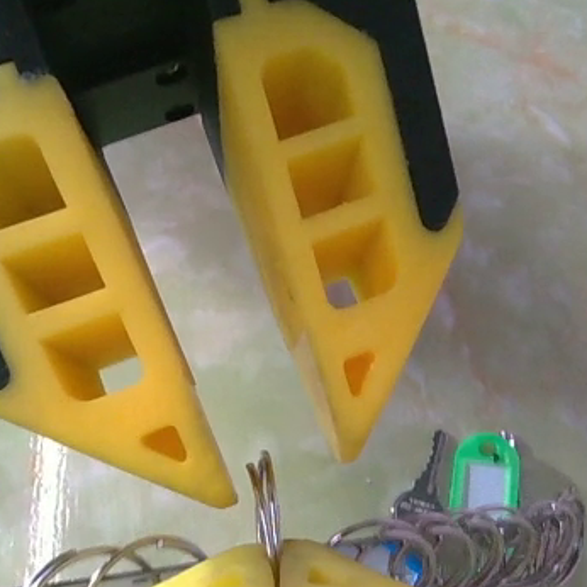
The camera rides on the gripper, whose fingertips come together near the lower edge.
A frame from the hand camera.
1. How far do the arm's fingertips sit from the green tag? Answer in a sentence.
The gap is 15.8 cm.
